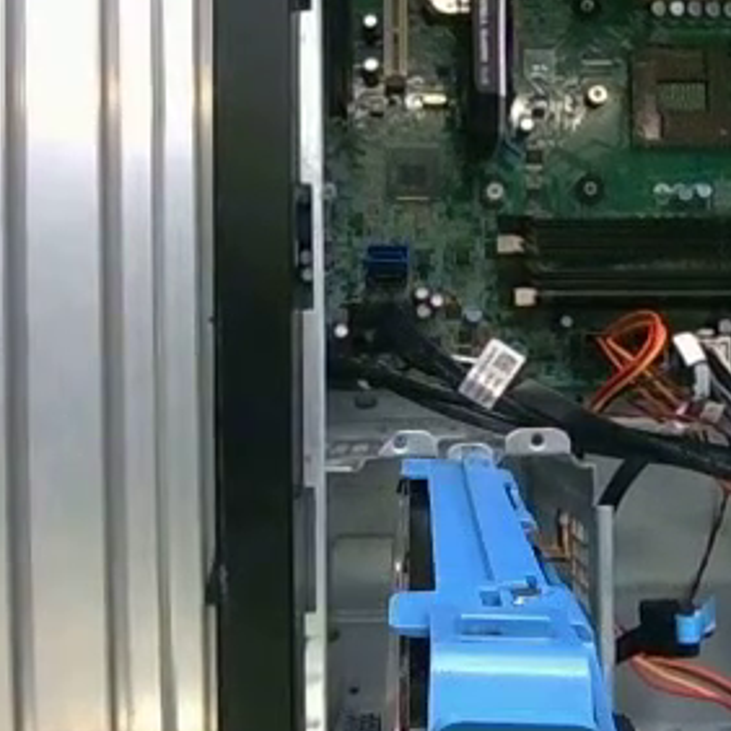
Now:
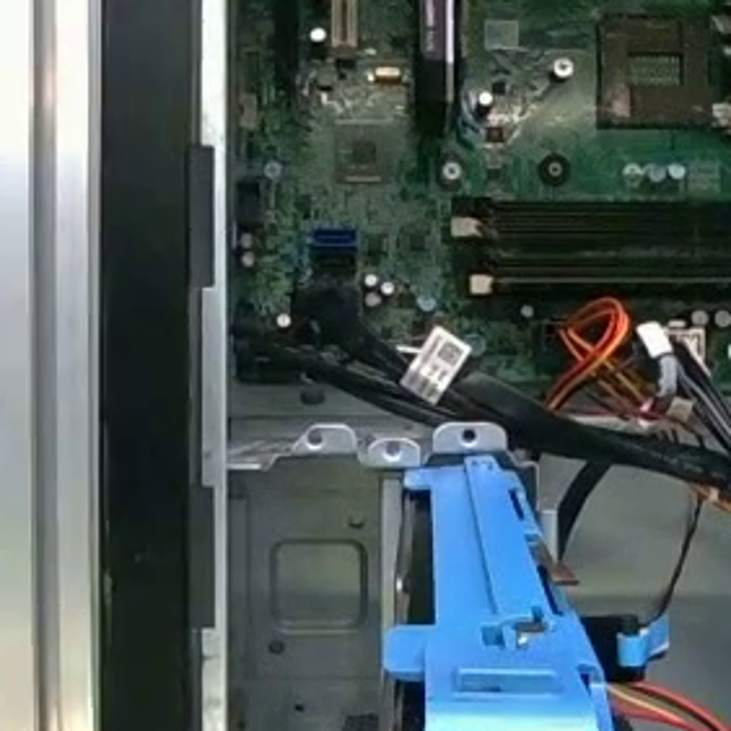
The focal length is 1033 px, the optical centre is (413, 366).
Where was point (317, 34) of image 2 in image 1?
[370, 64]
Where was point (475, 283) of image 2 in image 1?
[520, 296]
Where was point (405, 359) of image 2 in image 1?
[462, 367]
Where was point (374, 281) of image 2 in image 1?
[424, 294]
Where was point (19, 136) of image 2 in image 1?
[87, 159]
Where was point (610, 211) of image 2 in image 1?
[642, 227]
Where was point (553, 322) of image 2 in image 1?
[592, 332]
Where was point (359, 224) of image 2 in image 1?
[408, 240]
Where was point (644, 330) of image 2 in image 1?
[679, 340]
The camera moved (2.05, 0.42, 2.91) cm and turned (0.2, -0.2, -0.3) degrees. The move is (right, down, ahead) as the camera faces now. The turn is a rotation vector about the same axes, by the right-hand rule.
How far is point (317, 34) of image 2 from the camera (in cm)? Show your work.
Same point in image 1: (370, 64)
Lens distortion: small
Without the rotation = (370, 64) rotated by (-0.2, 0.2, 0.3) degrees = (375, 68)
Shift in x = 375 − 317 = 58 px
Pixels from centre = 375 − 413 = -38 px
Depth = (focal length × move right − pixels from centre × move ahead) ÷ shift = (1033 × 2.05 − (-38) × 2.91) ÷ 58 = (2117.65 − (-110.58)) ÷ 58 = 2228.23 ÷ 58 = 38.4 cm
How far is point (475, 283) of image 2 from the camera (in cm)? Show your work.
Same point in image 1: (520, 296)
Lens distortion: small
Without the rotation = (520, 296) rotated by (-0.2, 0.2, 0.3) degrees = (524, 300)
Shift in x = 524 − 475 = 49 px
Pixels from centre = 524 − 413 = 111 px
Depth = (focal length × move right − pixels from centre × move ahead) ÷ shift = (1033 × 2.05 − 111 × 2.91) ÷ 49 = (2117.65 − 323.01) ÷ 49 = 1794.64 ÷ 49 = 36.6 cm
